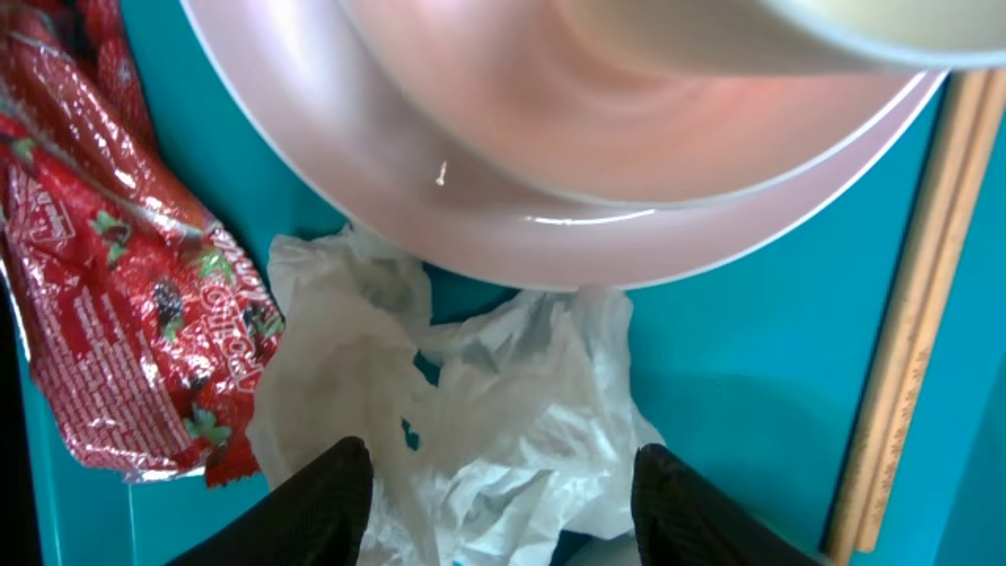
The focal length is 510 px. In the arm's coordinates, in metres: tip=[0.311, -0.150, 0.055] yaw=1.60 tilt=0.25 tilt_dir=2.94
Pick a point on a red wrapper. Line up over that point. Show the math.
Red wrapper: at (151, 321)
Where the gripper would land: (495, 418)
Error right in the image: about -0.089 m
Error up in the image: about 0.015 m
Image right, in the arm's axes = (cos(yaw), sin(yaw)) = (cos(1.60), sin(1.60)) = (-0.029, 1.000)
Image up, in the arm's axes = (-sin(yaw), cos(yaw)) = (-1.000, -0.029)
Move = error right * image right + error up * image up = -0.089 * (-0.029, 1.000) + 0.015 * (-1.000, -0.029) = (-0.012, -0.089) m
New position = tip + move = (0.311, -0.150) + (-0.012, -0.089) = (0.299, -0.239) m
Length of the move = sqrt((-0.012)^2 + (-0.089)^2) = 0.090 m
Lined up to begin with (within 0.02 m)? 0.090 >= 0.02, so no
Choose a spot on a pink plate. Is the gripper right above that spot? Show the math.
Pink plate: at (519, 238)
Where the gripper would land: (495, 418)
Error right in the image: about 0.007 m
Error up in the image: about 0.037 m
Image right, in the arm's axes = (cos(yaw), sin(yaw)) = (cos(1.60), sin(1.60)) = (-0.029, 1.000)
Image up, in the arm's axes = (-sin(yaw), cos(yaw)) = (-1.000, -0.029)
Move = error right * image right + error up * image up = 0.007 * (-0.029, 1.000) + 0.037 * (-1.000, -0.029) = (-0.037, 0.006) m
New position = tip + move = (0.311, -0.150) + (-0.037, 0.006) = (0.274, -0.144) m
Length of the move = sqrt((-0.037)^2 + 0.006^2) = 0.037 m
Lined up (within 0.02 m)? 0.037 >= 0.02, so no
